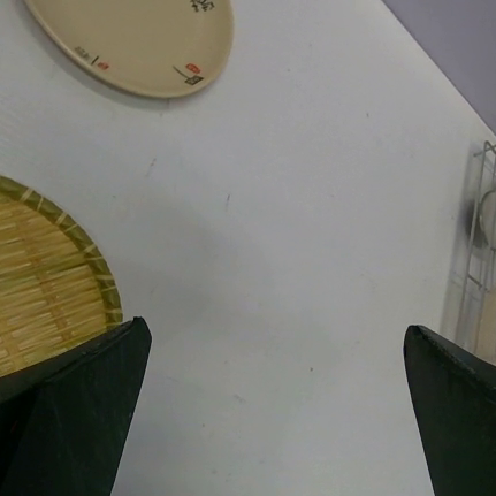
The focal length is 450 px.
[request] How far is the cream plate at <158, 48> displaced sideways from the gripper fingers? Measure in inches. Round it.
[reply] I'd say 4 in to the left.
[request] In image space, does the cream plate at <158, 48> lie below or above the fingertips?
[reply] In the frame, the cream plate at <158, 48> is above the fingertips.
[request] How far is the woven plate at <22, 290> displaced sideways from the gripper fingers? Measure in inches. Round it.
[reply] I'd say 6 in to the left.
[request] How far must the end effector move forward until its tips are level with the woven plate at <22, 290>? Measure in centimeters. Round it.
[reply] Still 7 cm.
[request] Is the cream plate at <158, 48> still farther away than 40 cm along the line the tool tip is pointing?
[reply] No
